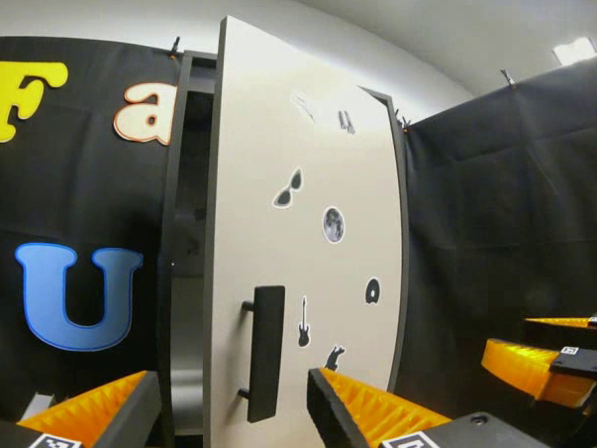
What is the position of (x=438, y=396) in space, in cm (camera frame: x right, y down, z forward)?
(58.1, 72.8, 96.9)

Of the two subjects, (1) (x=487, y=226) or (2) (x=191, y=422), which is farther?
(1) (x=487, y=226)

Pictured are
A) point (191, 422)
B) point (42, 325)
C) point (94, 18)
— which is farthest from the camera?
point (94, 18)

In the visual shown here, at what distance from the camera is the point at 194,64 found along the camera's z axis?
1.371ft

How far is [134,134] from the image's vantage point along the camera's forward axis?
2.459 ft

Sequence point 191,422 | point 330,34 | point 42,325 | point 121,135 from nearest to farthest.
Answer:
point 191,422, point 42,325, point 121,135, point 330,34

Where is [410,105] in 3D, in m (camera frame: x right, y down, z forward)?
(0.745, -0.833, 1.809)

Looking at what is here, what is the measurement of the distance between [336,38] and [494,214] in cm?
144.4

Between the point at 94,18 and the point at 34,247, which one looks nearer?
the point at 34,247

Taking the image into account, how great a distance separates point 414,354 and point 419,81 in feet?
6.313

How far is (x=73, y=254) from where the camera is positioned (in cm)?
61.6

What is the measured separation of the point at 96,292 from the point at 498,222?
4.204 ft

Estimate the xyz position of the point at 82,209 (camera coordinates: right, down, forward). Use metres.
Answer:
(-0.523, -0.043, 0.644)

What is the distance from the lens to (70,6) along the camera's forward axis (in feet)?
2.605

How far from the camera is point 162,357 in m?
0.328

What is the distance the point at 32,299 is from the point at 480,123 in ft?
5.070

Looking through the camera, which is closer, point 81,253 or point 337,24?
point 81,253

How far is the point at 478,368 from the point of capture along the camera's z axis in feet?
3.074

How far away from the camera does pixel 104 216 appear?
67.7cm

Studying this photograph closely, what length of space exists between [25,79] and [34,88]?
5.4 centimetres

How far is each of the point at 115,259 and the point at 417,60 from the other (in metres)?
2.388

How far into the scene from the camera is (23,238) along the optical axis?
1.766ft

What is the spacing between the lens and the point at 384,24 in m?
1.730
